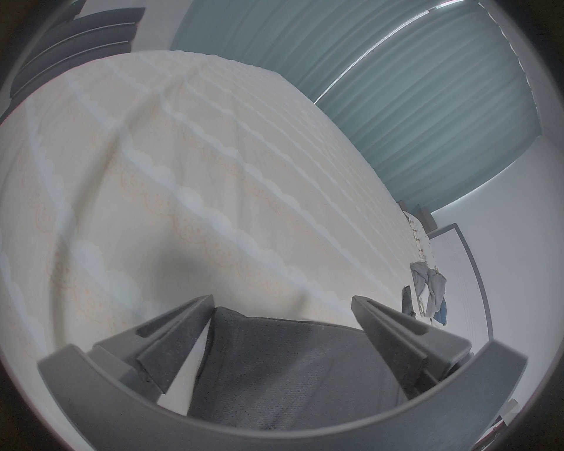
- how much further back is the surface at (252,132) compared to the surface at (251,306)
- 9.7 cm
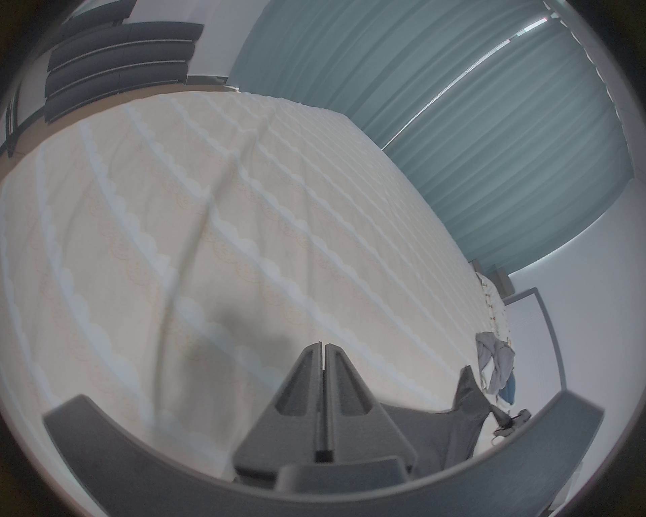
- how much further back is the surface at (306,144) compared to the surface at (360,320)
- 14.0 cm
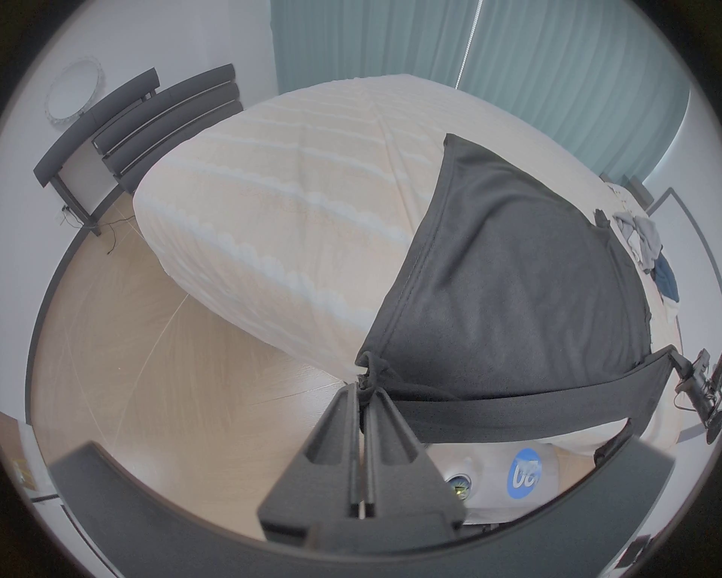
- how much further back is the surface at (243,249) compared to the surface at (421,326)
- 2.2 cm
